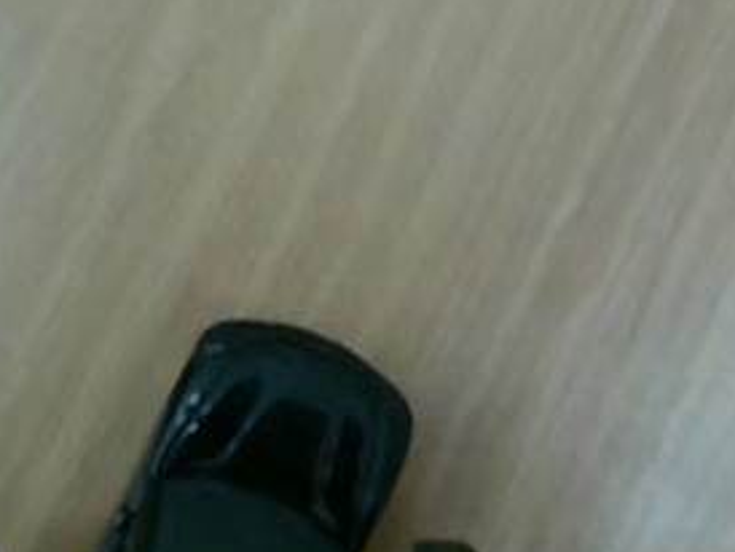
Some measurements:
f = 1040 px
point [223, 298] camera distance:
128 millimetres
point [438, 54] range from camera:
129 millimetres
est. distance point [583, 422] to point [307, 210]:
44 millimetres
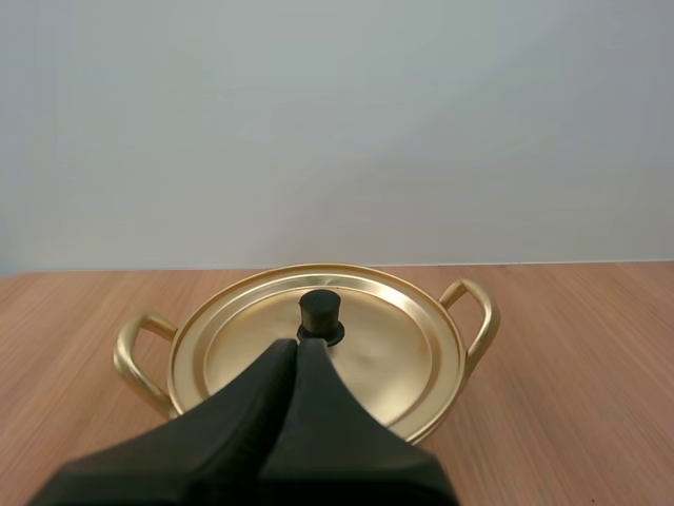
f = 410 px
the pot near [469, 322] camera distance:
363 millimetres
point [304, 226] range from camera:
428 millimetres
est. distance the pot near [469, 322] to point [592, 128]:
221 millimetres
